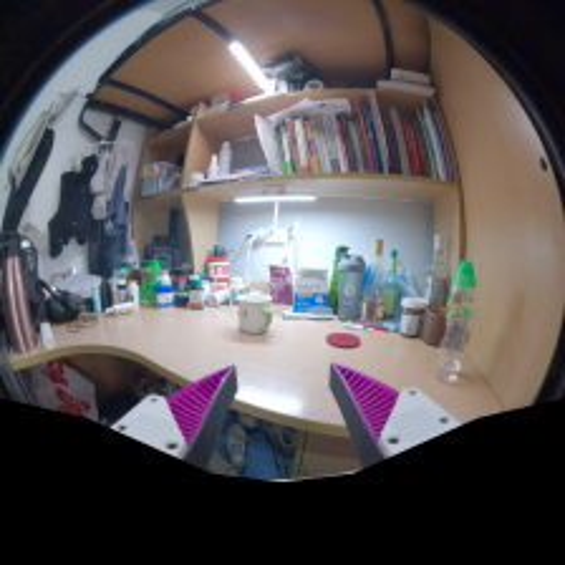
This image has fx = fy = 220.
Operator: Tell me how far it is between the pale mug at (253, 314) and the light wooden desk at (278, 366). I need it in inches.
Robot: about 7.5 in
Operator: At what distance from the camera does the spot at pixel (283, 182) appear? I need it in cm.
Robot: about 66.6 cm
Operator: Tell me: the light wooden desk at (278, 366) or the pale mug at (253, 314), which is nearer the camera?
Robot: the light wooden desk
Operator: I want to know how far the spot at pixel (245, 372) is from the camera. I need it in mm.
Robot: about 382 mm
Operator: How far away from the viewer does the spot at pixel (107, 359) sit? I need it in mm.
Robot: about 791 mm
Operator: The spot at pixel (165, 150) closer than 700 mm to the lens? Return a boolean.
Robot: false
